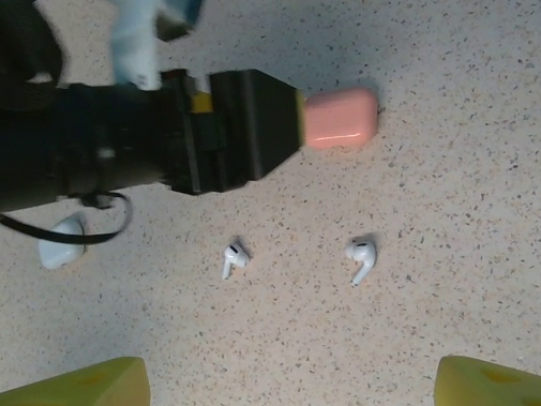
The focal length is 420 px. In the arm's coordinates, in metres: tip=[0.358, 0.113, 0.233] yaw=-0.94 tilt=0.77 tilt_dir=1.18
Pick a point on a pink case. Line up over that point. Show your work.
Pink case: pixel (341, 118)
Going straight down, the gripper lands at: (434, 321)
Gap right in the picture ≈ -0.054 m
Gap up in the picture ≈ 0.148 m
Picture right, in the arm's axes = (cos(yaw), sin(yaw)) = (cos(-0.94), sin(-0.94)) = (0.590, -0.808)
Picture up, in the arm's axes = (-sin(yaw), cos(yaw)) = (0.808, 0.590)
Move = gap right × picture right + gap up × picture up = -0.054 × (0.590, -0.808) + 0.148 × (0.808, 0.590) = (0.088, 0.131) m
New position = tip + move = (0.358, 0.113) + (0.088, 0.131) = (0.446, 0.244) m
Length of the move = √(0.088² + 0.131²) = 0.158 m
Already lined up (within 0.02 m)? 0.158 ≥ 0.02, so no
